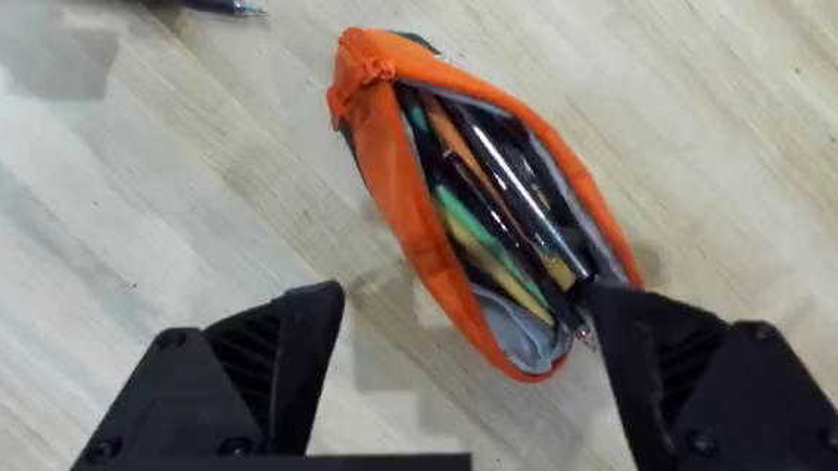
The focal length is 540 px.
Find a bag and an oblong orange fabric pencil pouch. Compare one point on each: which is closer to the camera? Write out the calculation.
Bag: pixel (389, 64), depth ≈ 26.3 cm
Oblong orange fabric pencil pouch: pixel (480, 184), depth ≈ 32.0 cm
Depths: 26.3 < 32.0
Answer: bag
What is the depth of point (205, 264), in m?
0.354
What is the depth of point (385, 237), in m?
0.360
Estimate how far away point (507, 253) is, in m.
0.334
